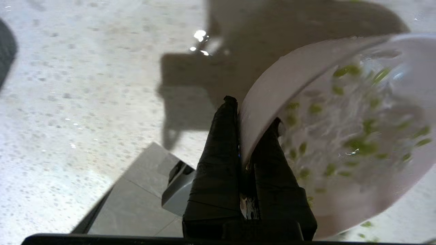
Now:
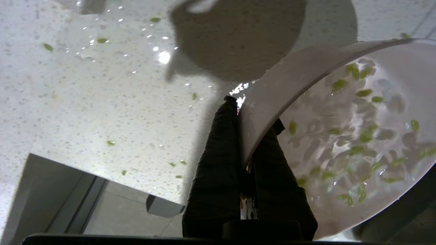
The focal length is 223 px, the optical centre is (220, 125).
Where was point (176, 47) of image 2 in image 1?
out of view
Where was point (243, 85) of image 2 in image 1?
out of view
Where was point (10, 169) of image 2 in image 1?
[134, 149]
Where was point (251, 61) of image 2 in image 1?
out of view
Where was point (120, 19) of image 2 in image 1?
out of view
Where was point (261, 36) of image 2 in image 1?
out of view
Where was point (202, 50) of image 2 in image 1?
out of view
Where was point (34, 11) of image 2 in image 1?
out of view
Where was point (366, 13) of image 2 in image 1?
out of view
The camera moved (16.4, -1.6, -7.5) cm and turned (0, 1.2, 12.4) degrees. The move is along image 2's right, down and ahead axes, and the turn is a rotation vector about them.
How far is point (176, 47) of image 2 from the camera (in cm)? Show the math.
Match in image 1: out of view, so can't triangulate
Depth ≈ 20.7 cm
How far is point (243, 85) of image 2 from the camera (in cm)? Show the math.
Match in image 1: out of view, so can't triangulate
Depth ≈ 23.7 cm
